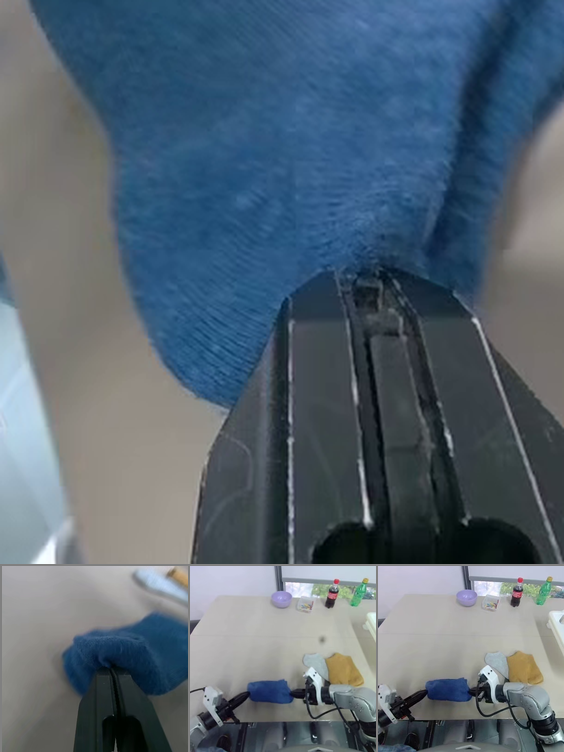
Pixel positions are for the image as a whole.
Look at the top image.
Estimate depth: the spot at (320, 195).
4.2 inches.
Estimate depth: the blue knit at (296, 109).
4.7 inches.
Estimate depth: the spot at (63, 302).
7.1 inches.
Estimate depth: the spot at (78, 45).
6.1 inches.
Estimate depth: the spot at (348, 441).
2.5 inches.
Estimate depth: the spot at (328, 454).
2.4 inches.
